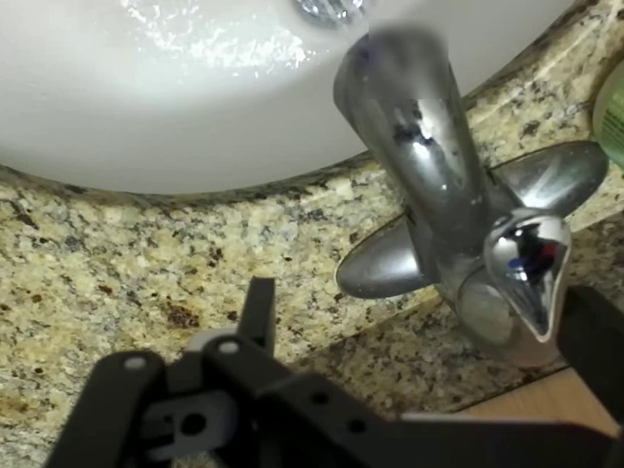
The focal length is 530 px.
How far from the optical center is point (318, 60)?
0.249 m

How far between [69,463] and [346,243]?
0.218 meters

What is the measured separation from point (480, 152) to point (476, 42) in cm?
5.2

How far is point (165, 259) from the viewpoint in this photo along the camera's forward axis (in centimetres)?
29.1

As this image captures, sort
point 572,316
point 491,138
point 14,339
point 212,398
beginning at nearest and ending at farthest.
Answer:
point 212,398, point 572,316, point 491,138, point 14,339

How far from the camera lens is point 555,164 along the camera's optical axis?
261mm

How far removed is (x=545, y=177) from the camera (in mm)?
262

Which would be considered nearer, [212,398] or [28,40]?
[212,398]

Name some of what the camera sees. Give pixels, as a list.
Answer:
- faucet handle (526, 261)

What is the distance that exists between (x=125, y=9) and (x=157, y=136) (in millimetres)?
60

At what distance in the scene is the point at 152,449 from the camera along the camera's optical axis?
109 mm

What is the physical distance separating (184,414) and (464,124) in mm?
126

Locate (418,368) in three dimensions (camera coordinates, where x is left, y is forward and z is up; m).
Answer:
(-0.061, 0.297, -0.076)

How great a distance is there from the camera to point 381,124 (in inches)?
6.91

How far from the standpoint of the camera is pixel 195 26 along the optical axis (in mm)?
239

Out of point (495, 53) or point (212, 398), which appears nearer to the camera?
point (212, 398)

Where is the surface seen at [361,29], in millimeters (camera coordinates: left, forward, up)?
(-23, 240, 93)

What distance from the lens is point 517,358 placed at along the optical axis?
0.697ft
